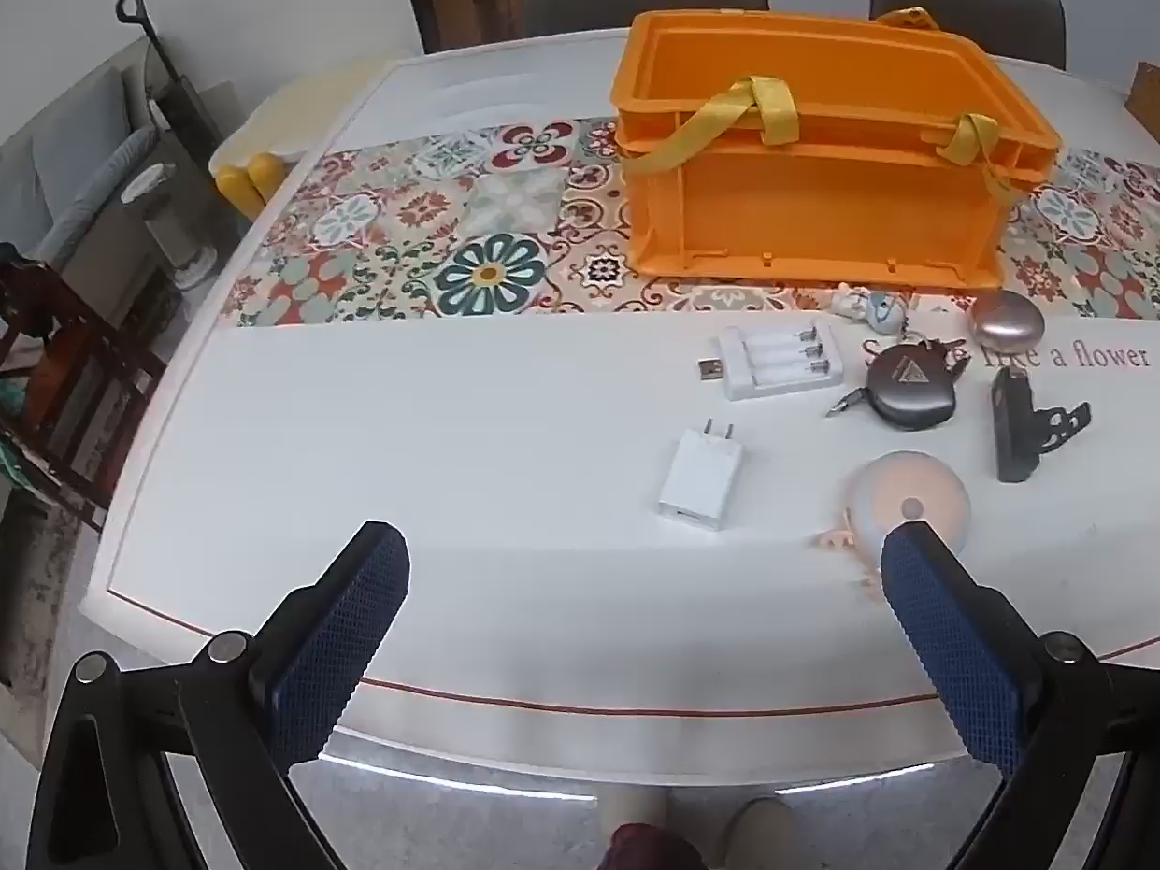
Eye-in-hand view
<question>Give me a length estimate for the white charger located at 700,477.
1: 0.050 metres
2: 0.078 metres</question>
<answer>1</answer>
<question>how wide the white charger located at 700,477 is?
1: 0.054 metres
2: 0.034 metres</question>
<answer>2</answer>
<question>How far back from the lens is the orange crate?
1: 1.489 metres
2: 0.172 metres
3: 0.725 metres
4: 0.353 metres</question>
<answer>4</answer>
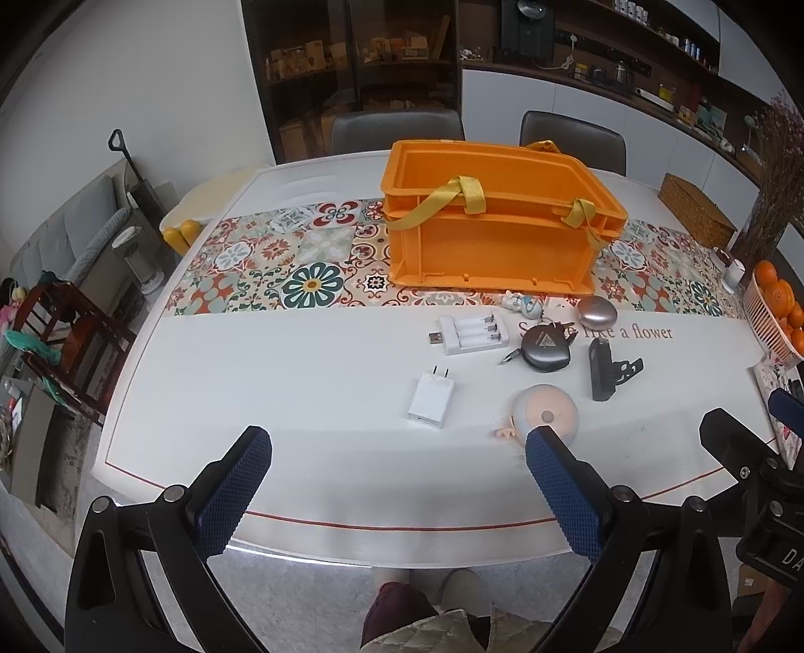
<question>How far back from the lens is the orange crate?
1: 0.492 metres
2: 0.706 metres
3: 0.342 metres</question>
<answer>3</answer>
